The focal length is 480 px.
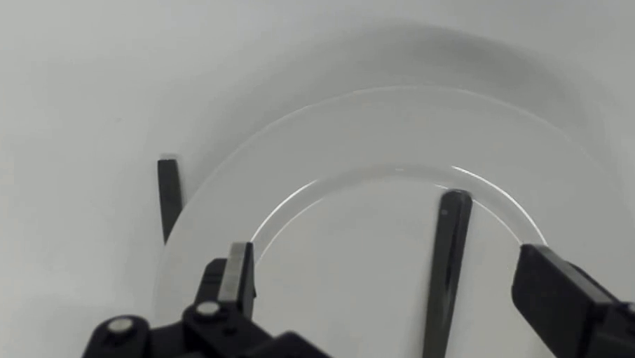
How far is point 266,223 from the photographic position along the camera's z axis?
0.841 ft

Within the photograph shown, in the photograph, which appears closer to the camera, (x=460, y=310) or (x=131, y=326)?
(x=131, y=326)

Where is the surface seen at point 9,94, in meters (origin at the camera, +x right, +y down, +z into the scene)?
(-0.163, -0.045, 0.246)

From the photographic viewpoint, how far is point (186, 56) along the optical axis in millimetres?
248

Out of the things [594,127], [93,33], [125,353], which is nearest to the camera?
[125,353]

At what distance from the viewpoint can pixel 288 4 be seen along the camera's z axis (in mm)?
247

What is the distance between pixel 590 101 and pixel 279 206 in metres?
0.171

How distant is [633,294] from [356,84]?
0.611 feet

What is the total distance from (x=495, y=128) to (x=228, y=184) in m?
0.139

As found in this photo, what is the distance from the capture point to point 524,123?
248 mm

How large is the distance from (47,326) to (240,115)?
168mm

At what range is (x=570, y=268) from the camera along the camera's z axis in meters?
0.140

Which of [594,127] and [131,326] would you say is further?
[594,127]

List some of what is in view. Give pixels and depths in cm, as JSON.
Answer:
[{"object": "white plate", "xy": [337, 128], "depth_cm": 24.6}, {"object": "dark fork handle", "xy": [446, 271], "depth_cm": 26.7}]

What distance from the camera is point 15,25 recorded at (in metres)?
0.241

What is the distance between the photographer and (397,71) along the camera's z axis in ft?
0.836

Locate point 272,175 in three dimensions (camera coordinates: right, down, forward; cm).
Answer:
(-2.4, -0.2, 24.9)

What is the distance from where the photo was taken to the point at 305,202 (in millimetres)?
258
